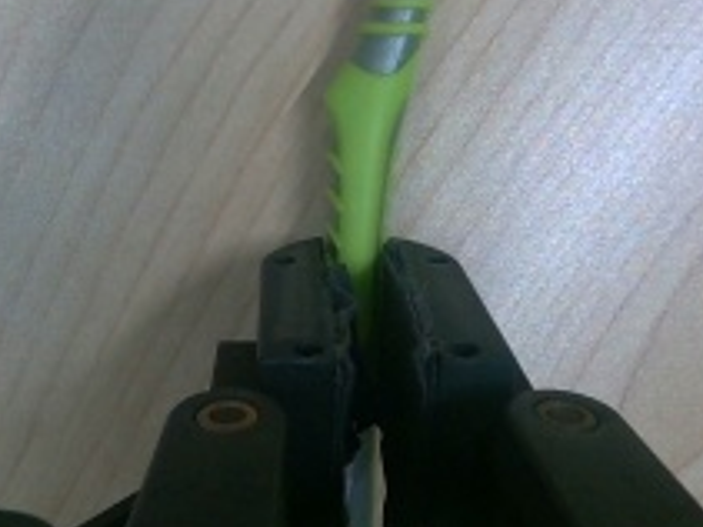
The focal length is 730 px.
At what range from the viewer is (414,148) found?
0.357 ft

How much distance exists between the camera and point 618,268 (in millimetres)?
113

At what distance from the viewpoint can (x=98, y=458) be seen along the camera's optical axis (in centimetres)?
10.9

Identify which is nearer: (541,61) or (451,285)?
(451,285)

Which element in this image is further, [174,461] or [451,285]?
[451,285]

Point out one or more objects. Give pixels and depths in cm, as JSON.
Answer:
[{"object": "green toothbrush", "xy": [364, 165], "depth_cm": 8.8}]

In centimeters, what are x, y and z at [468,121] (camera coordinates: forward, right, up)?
(10.9, 1.7, 2.1)

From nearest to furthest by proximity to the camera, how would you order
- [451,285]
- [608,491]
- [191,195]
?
[608,491]
[451,285]
[191,195]

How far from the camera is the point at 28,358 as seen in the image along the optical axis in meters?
0.11

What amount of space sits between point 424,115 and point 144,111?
0.135 ft

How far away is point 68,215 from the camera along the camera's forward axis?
10.5cm

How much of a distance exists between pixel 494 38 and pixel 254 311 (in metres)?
0.05

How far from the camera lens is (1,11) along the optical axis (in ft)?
0.33

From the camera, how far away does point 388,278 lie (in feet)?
0.29

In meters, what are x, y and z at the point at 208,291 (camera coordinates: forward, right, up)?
(0.108, -0.022, -0.004)

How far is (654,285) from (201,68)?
2.96 inches

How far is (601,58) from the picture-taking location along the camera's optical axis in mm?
110

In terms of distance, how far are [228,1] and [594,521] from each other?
83mm
